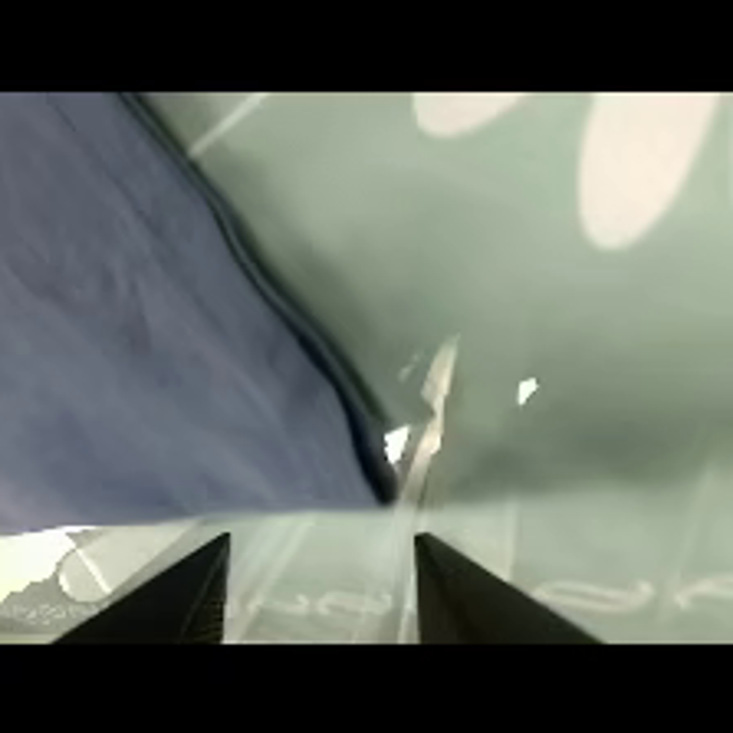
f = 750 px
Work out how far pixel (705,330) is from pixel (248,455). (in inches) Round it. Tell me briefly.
Best guess: 5 inches.
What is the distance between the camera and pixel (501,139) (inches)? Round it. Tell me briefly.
I'd say 5 inches.
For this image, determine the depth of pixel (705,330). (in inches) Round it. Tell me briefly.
The camera is 5 inches from pixel (705,330).
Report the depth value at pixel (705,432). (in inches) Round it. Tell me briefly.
Roughly 6 inches.
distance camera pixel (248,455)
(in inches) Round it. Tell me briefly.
It's roughly 8 inches from the lens.
